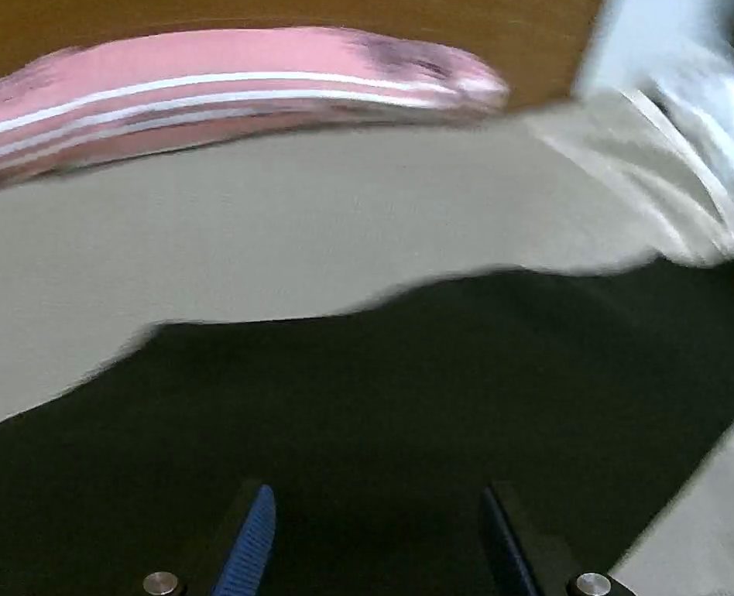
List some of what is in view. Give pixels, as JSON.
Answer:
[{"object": "black pants", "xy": [372, 431]}]

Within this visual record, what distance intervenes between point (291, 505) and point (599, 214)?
542 millimetres

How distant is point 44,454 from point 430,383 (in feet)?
0.77

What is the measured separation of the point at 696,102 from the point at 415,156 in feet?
3.01

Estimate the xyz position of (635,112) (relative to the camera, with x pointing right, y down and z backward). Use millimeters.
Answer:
(596, -441, -905)

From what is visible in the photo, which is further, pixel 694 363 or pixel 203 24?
pixel 203 24

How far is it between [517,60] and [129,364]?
2.772ft

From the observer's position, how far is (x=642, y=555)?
0.771 ft

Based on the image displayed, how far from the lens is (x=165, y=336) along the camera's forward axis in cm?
29.3

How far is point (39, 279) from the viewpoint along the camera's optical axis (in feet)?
1.02

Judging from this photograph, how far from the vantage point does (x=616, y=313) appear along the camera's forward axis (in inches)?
16.01

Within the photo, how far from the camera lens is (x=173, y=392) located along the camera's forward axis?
10.11 inches

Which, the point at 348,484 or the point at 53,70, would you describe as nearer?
the point at 348,484

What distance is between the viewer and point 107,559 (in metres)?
0.17

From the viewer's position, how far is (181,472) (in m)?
0.22

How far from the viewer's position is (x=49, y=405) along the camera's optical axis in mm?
233

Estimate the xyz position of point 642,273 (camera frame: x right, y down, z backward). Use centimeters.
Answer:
(31.6, -3.7, -48.8)

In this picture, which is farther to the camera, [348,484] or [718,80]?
[718,80]
